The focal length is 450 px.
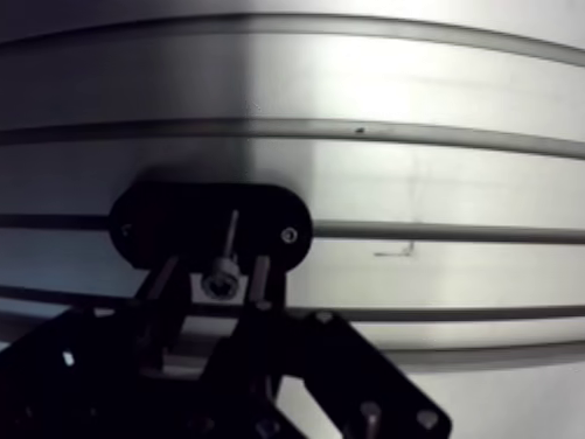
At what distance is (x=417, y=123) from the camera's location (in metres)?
0.203

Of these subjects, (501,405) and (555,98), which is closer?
(555,98)

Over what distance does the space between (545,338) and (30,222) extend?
0.322m

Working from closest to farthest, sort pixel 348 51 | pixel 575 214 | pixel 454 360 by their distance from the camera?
pixel 348 51
pixel 575 214
pixel 454 360

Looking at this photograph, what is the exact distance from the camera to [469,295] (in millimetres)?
233

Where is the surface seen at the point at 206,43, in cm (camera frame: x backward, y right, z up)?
(-19.5, -4.0, 8.2)

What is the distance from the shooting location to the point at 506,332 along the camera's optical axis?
0.795 feet

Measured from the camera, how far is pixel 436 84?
0.197 m

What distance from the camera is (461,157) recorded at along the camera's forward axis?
0.208 m

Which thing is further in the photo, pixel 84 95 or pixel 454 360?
pixel 454 360

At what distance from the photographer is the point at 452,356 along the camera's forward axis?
9.64 inches

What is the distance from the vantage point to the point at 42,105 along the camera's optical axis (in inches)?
8.10

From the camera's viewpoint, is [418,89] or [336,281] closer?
[418,89]

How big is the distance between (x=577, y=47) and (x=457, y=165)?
3.69 inches

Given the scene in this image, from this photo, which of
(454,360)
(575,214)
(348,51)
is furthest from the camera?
(454,360)

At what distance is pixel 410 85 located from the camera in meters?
0.197

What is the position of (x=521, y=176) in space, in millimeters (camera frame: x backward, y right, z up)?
(-209, 118, 23)

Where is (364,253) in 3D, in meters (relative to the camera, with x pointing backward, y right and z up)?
(-0.227, 0.037, -0.018)

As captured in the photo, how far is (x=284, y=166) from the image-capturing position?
0.213m

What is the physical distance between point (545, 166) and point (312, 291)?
0.465 ft

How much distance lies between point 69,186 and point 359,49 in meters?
0.164

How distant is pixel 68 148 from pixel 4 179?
5.1cm

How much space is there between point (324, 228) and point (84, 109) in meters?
0.138
